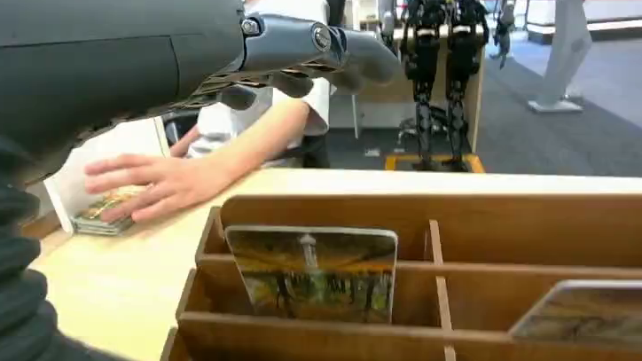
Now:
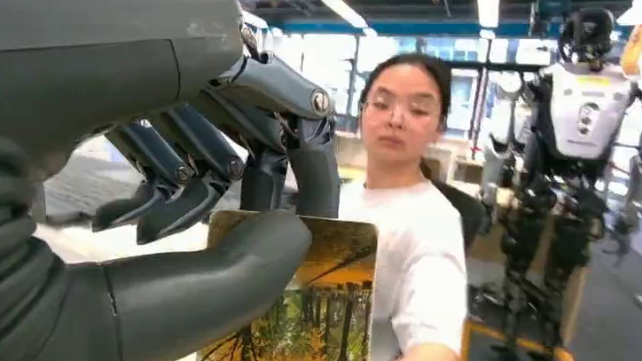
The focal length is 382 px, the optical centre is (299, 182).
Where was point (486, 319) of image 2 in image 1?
[407, 148]
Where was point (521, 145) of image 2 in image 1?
out of view
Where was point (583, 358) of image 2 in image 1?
[486, 156]
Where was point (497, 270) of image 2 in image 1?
[411, 106]
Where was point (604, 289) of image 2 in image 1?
[504, 104]
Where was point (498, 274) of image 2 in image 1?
[413, 108]
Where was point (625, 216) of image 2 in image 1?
[502, 16]
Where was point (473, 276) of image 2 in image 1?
[394, 117]
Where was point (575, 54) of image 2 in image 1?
out of view
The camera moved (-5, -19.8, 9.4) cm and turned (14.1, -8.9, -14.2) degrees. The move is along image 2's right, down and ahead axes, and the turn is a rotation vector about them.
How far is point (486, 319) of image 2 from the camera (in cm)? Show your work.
Same point in image 1: (407, 148)
Lens distortion: small
Corrected for the turn = (407, 148) rotated by (-14.1, 8.9, 14.2) degrees = (470, 280)
Shift in y = 280 − 319 = -39 px
Pixels from centre = 280 − 182 = 98 px
Depth = (focal length × move down − pixels from centre × move ahead) ÷ shift = (382 × (-19.8) − 98 × 9.4) ÷ (-39) = (-7563.6 − 921.2) ÷ (-39) = -8484.8 ÷ (-39) = 217.6 cm
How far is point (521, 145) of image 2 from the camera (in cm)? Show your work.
Same point in image 1: out of view, so can't triangulate
Depth by eye ≈ 170.1 cm
